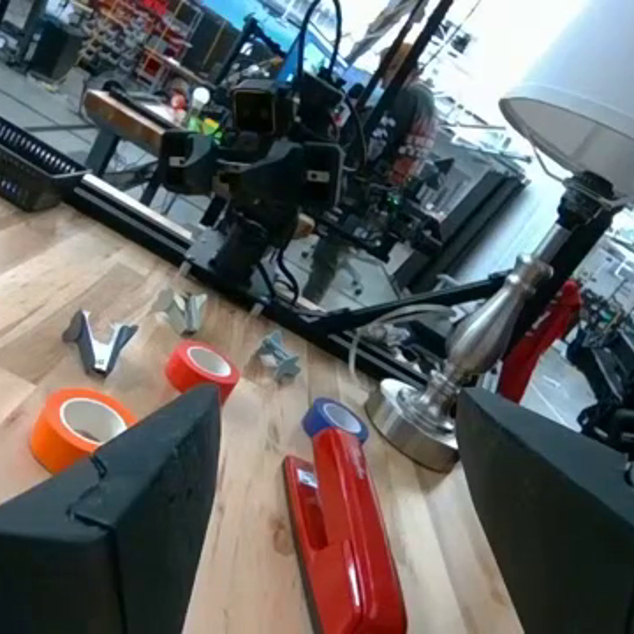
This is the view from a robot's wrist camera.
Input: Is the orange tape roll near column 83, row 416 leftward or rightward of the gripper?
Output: left
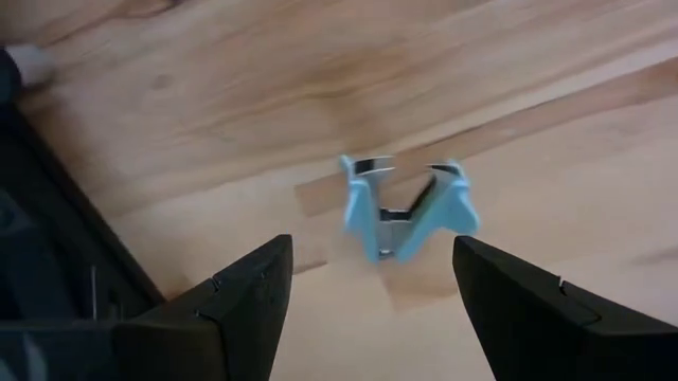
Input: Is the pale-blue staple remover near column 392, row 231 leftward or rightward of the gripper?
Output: right
